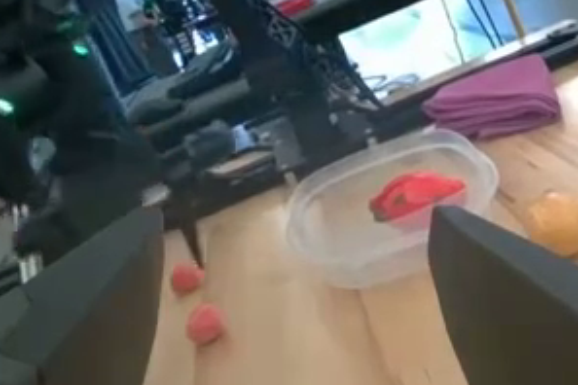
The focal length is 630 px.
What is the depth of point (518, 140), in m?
0.616
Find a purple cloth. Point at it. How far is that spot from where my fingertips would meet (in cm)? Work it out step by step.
Where the fingertips would meet: at (307, 225), depth ~ 10.9 cm
Purple cloth: at (499, 102), depth ~ 65.0 cm
Ahead = object depth - fingertip depth = 65.0 - 10.9 = 54.1 cm
Right of the fingertips ~ 25.1 cm
Down from the fingertips ~ -3.5 cm
Straight-line distance = sqrt(ahead**2 + right**2 + down**2) = sqrt(54.1**2 + 25.1**2 + (-3.5)**2) = 59.7 cm
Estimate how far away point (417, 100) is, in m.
0.824
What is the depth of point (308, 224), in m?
0.636
